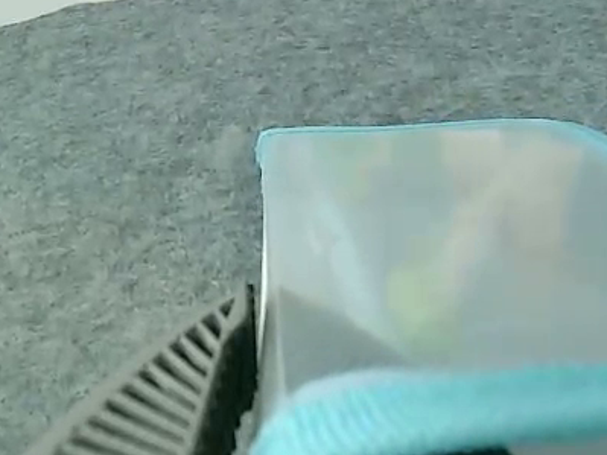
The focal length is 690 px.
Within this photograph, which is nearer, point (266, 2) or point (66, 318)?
point (66, 318)

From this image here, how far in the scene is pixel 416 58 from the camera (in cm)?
34.0

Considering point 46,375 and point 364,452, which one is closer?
point 364,452

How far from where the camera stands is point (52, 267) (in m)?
0.291

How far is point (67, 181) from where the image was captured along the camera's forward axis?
32.8 cm

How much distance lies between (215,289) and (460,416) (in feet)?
0.596

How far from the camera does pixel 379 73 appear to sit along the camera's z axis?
33.7cm

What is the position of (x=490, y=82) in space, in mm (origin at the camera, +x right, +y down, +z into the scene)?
(88, -68, 316)

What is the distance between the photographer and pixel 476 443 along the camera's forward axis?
0.293 ft

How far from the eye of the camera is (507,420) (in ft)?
0.300

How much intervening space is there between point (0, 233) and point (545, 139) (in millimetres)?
237

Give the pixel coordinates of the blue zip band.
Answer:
[484,407]

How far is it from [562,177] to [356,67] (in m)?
0.134

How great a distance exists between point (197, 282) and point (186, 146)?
0.085m

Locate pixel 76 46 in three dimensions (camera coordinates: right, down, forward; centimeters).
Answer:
(-13.6, -10.9, 41.4)

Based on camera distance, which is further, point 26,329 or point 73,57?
point 73,57

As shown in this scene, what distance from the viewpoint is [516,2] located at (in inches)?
14.04

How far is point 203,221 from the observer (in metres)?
0.292
